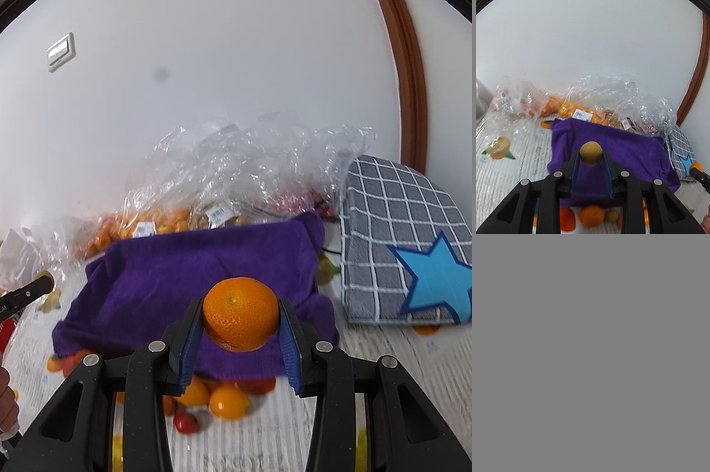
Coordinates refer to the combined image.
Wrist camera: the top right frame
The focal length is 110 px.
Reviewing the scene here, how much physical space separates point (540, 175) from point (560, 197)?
0.478 feet

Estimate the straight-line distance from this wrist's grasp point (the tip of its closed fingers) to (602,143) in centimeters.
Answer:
18.3

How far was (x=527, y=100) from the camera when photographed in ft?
0.827

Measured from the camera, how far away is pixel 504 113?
0.206 meters

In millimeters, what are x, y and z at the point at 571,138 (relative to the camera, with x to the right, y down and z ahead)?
(-52, 51, 257)

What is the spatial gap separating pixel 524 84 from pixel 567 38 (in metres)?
0.224

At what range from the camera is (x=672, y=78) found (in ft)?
1.535

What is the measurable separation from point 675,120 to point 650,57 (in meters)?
0.296

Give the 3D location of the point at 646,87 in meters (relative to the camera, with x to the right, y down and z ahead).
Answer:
(0.253, -0.145, 0.475)

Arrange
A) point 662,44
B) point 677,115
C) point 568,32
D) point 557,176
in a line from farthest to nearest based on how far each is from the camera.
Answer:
point 677,115
point 662,44
point 568,32
point 557,176

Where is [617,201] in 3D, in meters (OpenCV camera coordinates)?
(0.044, 0.147, 0.149)

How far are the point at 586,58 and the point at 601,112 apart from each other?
0.207 m

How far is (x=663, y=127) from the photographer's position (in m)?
0.389

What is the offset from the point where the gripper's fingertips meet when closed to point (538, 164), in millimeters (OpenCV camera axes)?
(-108, 51, 63)

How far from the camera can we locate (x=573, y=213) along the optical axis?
0.131 metres

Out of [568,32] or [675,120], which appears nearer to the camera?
[568,32]

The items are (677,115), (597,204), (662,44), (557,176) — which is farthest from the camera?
(677,115)

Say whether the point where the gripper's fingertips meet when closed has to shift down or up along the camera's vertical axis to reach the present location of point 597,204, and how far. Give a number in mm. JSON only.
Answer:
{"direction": "down", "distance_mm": 103}

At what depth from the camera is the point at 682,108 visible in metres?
0.562

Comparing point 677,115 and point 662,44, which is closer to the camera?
point 662,44

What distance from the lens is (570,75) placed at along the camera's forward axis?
0.387 m

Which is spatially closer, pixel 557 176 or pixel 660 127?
pixel 557 176

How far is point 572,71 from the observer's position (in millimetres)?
380

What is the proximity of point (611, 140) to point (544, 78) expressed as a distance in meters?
0.321

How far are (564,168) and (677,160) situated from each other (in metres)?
0.450

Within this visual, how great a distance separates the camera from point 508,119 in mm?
214

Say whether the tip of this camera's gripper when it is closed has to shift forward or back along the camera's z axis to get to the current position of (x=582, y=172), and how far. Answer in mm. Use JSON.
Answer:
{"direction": "forward", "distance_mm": 78}
